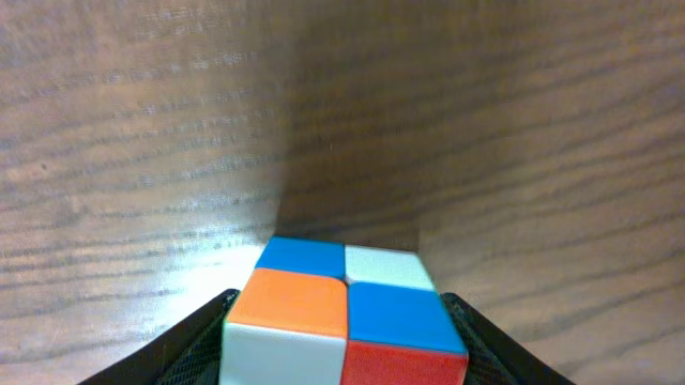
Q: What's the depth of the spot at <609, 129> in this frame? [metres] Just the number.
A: 0.108
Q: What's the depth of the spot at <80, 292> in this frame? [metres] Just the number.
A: 0.122
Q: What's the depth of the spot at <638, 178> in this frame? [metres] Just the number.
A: 0.111
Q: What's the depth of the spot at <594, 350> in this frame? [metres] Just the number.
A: 0.125
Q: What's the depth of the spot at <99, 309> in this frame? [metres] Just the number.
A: 0.123
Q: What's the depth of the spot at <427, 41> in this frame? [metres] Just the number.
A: 0.103
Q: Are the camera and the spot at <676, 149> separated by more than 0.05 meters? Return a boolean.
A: true
